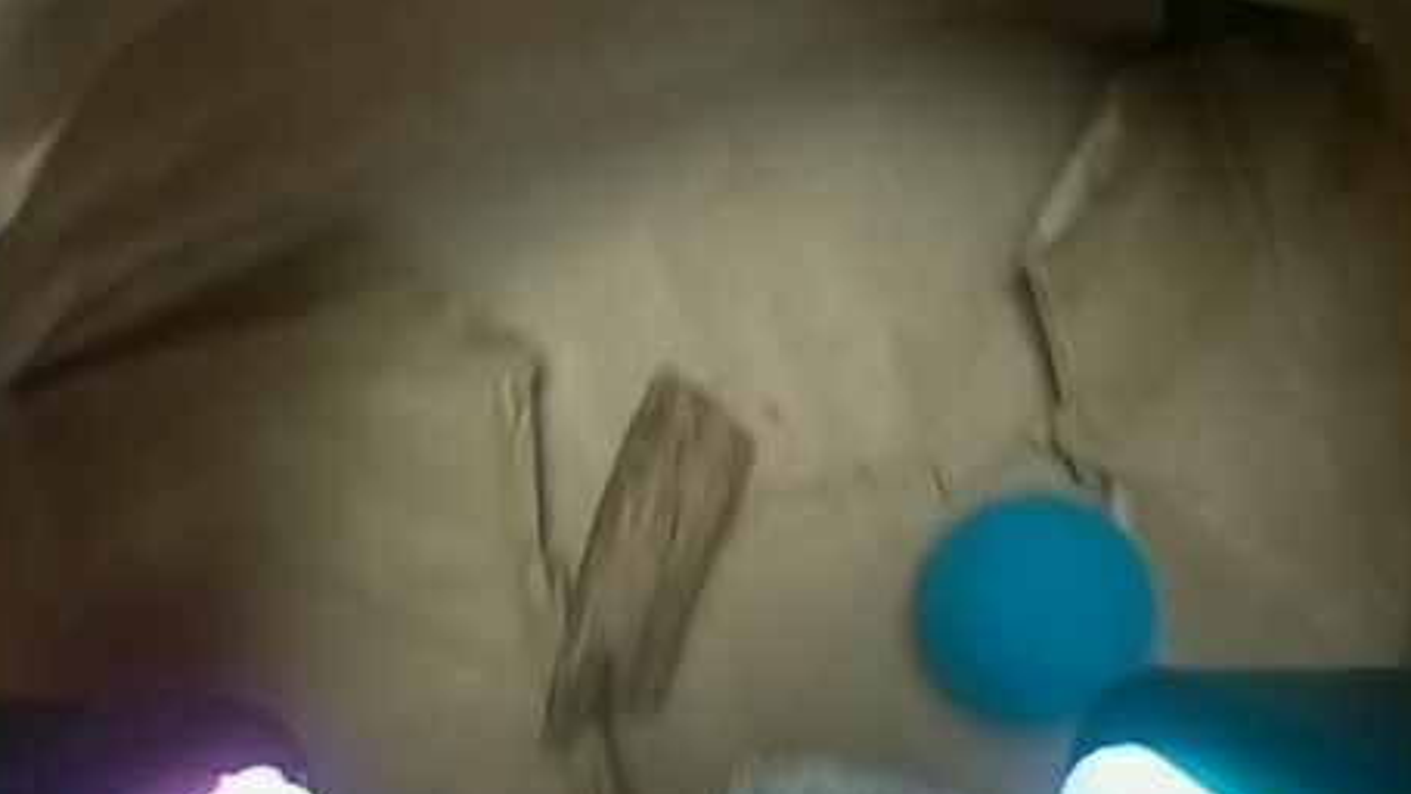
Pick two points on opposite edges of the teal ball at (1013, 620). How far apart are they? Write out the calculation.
Actual size ≈ 4.2 cm
Edges: (933, 683), (1123, 534)
Size in the image = √((1123 − 933)² + (683 − 534)²) = 241 px
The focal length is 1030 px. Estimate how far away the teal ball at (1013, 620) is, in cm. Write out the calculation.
Distance from the camera = focal length × actual size / size in the image = 1030 × 4.2 / 241 = 18.0 cm
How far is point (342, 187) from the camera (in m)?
0.185
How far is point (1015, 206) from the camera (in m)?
0.199
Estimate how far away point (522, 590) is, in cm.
18.7
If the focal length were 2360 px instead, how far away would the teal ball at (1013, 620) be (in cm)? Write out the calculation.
Distance from the camera = focal length × actual size / size in the image = 2360 × 4.2 / 241 = 41.1 cm
